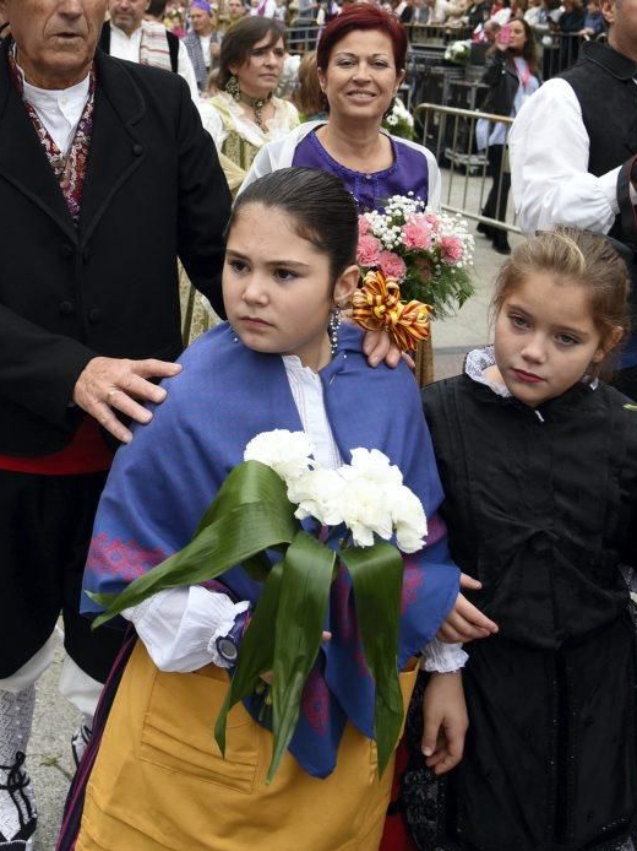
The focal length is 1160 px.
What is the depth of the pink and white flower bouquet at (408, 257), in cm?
276.0
